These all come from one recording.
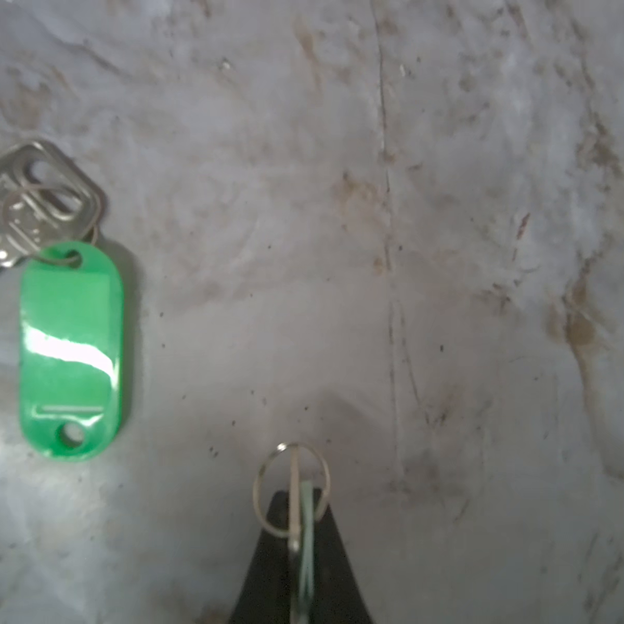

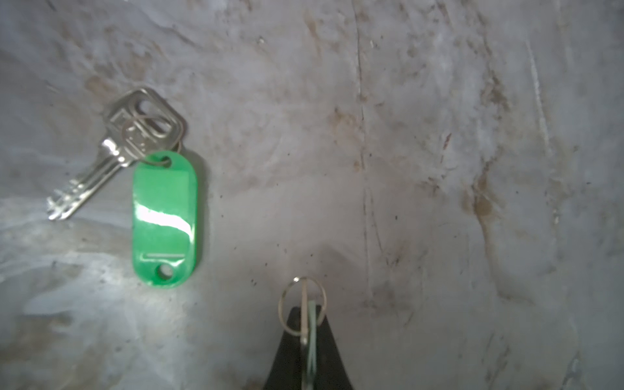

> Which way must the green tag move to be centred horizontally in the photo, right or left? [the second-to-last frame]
right
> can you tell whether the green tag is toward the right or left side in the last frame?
left
